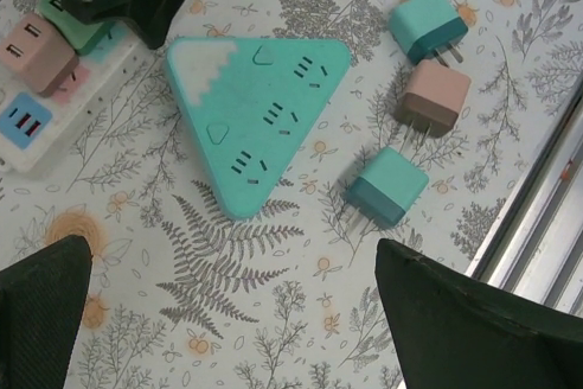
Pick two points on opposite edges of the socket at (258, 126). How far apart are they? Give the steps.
Actual size ≈ 12.2 cm
Endpoints: (258, 39), (258, 210)
Size in the image = 210 - 39 = 171 px
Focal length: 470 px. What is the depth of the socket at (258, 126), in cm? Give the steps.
Depth = focal length × actual size / size in the image = 470 × 12.2 / 171 = 33.5 cm
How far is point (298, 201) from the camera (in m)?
0.35
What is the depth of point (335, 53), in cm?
34.0
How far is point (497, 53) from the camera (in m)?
0.37
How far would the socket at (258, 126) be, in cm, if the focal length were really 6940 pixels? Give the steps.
Depth = focal length × actual size / size in the image = 6940 × 12.2 / 171 = 495.1 cm
